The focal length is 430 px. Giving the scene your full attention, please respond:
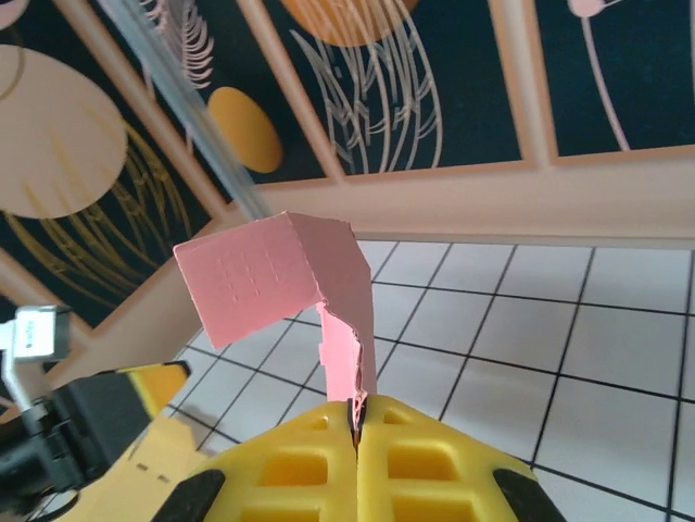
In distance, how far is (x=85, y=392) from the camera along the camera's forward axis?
0.881 feet

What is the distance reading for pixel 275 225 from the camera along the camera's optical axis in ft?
0.503

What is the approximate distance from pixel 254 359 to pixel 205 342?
0.141 m

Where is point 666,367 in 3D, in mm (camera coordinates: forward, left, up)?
(401, -302, -96)

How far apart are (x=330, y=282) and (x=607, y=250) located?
0.501 meters

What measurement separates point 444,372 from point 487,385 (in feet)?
0.172

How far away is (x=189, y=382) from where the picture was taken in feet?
2.272

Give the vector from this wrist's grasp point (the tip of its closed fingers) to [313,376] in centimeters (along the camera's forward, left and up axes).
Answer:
(49.2, 4.8, -11.7)

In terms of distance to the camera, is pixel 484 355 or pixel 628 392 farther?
pixel 484 355

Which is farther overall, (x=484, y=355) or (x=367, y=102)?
(x=367, y=102)

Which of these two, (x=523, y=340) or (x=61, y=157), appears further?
(x=61, y=157)

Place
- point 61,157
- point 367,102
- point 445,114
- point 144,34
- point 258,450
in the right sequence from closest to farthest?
1. point 258,450
2. point 445,114
3. point 367,102
4. point 61,157
5. point 144,34

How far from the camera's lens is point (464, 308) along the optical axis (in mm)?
562

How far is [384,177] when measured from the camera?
709mm

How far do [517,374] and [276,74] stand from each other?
0.557m

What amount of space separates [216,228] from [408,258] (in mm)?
431

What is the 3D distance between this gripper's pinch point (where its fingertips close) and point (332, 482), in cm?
3.3

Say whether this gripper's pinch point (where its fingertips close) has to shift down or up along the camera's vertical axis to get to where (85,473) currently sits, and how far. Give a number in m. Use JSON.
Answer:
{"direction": "down", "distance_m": 0.097}

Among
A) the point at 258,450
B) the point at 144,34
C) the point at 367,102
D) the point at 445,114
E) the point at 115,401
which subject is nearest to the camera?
the point at 258,450

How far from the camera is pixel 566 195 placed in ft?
1.834

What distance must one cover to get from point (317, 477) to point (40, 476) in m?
0.319

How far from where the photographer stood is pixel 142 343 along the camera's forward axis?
0.783 m

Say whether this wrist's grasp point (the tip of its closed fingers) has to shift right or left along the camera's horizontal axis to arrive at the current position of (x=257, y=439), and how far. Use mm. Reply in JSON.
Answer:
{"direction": "left", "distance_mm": 17}

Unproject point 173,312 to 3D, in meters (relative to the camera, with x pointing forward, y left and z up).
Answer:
(0.824, 0.335, -0.091)

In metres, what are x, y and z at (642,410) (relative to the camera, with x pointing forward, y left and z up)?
(0.383, -0.266, -0.130)

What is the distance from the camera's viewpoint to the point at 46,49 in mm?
660

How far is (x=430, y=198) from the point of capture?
686 millimetres
